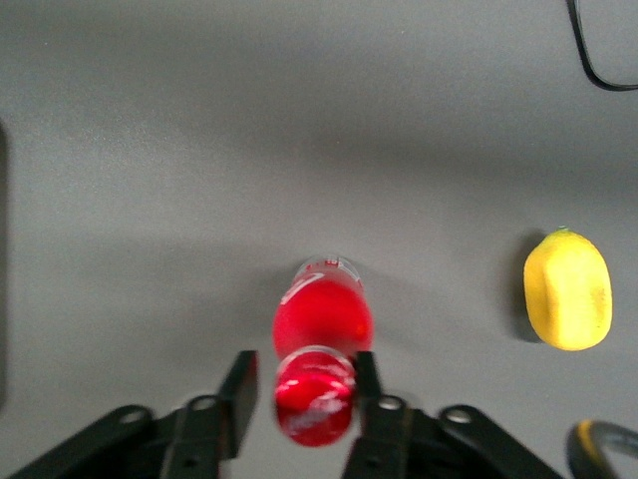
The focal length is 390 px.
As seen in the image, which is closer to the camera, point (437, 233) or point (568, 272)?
point (568, 272)

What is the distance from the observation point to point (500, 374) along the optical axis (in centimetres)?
30.1

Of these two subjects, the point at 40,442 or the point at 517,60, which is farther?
the point at 40,442

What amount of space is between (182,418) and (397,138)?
243mm

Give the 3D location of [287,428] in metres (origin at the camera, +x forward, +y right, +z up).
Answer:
(0.125, -0.012, -0.062)

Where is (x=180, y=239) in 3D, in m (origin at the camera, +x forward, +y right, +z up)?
(0.294, -0.109, 0.000)

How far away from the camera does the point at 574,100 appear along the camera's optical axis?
28.7 cm

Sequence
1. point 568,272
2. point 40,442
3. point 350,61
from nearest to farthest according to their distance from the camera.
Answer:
1. point 568,272
2. point 350,61
3. point 40,442

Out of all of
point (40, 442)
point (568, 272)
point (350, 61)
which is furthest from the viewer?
point (40, 442)

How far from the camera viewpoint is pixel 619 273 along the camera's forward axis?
11.64 inches

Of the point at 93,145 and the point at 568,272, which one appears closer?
the point at 568,272

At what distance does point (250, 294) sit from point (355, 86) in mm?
177

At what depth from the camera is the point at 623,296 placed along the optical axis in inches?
11.69

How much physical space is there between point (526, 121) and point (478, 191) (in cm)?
6.4

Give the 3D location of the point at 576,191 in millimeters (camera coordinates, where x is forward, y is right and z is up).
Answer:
(292, 194, 38)

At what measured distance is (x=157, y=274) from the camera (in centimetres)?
29.6

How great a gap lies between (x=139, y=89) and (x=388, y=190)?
0.202 m

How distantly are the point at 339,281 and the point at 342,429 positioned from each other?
7.7 cm

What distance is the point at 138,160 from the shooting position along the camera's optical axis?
0.950 feet

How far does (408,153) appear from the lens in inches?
11.41

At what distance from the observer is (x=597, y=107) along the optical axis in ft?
0.943

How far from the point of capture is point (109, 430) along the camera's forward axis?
9.6 cm

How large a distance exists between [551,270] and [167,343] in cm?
28.7
